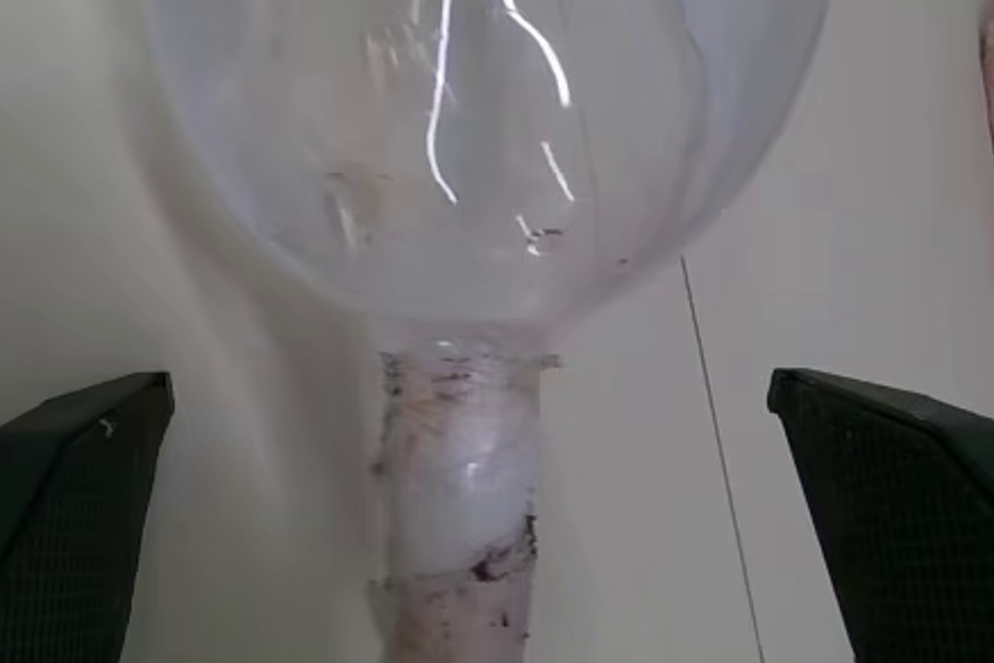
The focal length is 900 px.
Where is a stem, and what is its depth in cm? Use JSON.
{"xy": [464, 403], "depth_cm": 8.6}
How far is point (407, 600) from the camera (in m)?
0.096
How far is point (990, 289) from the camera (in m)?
0.358
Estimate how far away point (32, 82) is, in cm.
9.5
